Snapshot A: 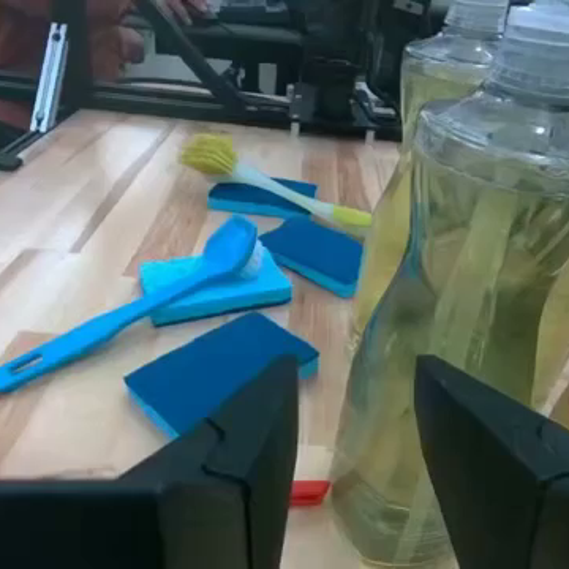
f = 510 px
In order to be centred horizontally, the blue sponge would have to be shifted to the right.
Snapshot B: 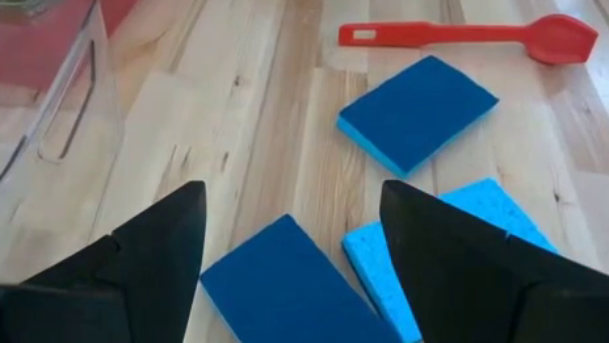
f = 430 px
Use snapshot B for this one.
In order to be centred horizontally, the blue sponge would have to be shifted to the left.
